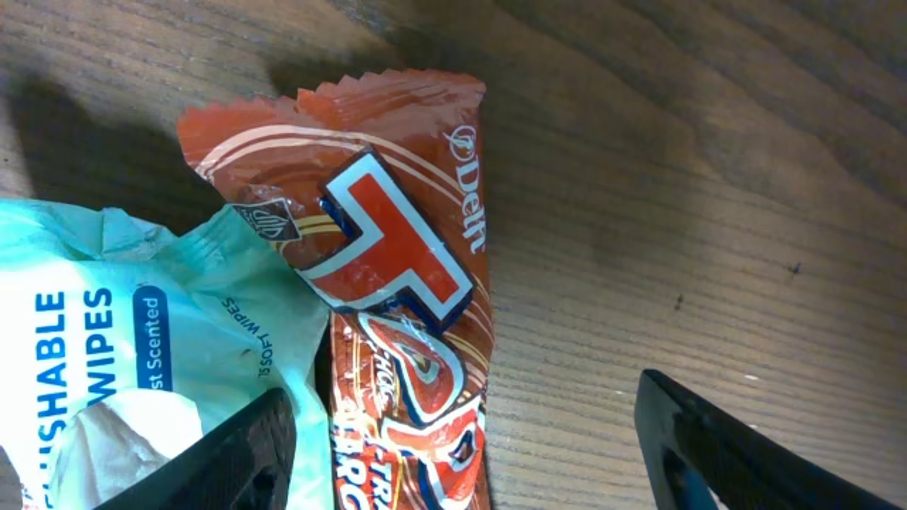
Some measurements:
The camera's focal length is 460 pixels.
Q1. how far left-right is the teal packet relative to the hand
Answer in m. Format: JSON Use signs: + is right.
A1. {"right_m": -0.05}

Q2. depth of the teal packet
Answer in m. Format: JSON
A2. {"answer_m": 0.08}

